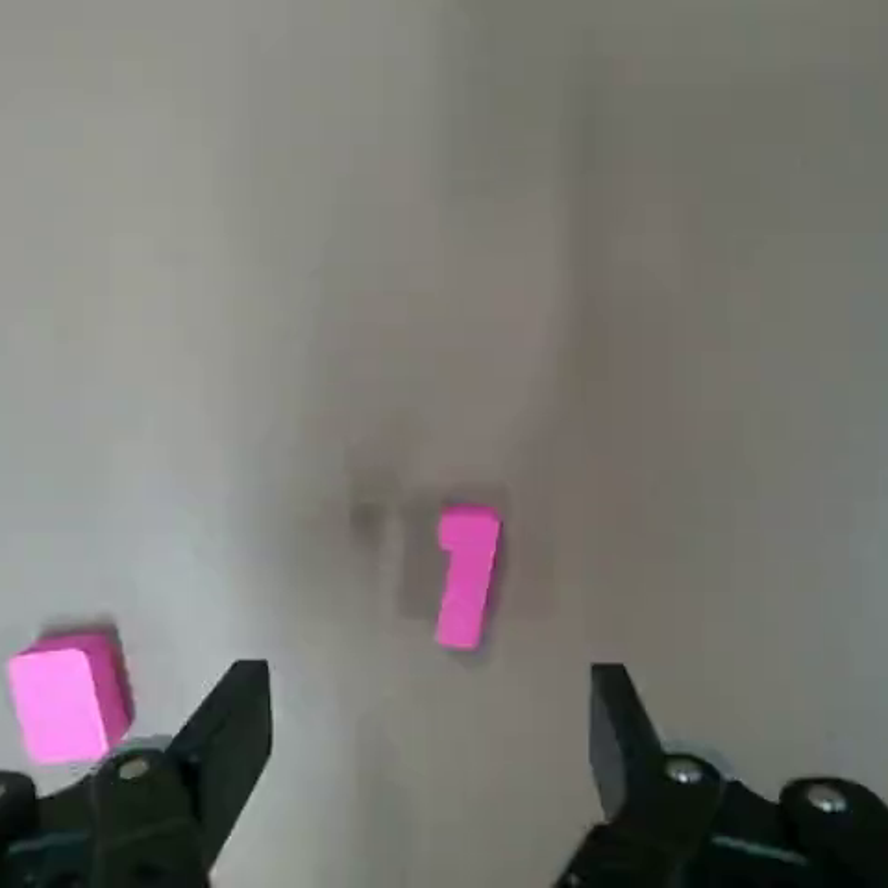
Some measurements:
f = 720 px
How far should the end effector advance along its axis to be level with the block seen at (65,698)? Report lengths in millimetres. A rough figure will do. 37 mm.
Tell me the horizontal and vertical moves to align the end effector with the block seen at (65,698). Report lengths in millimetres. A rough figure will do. Left 105 mm, down 22 mm.
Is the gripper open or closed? The gripper is open.
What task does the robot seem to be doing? Possibly reaching to pick something up
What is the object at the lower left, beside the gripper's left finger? It is a pink block.
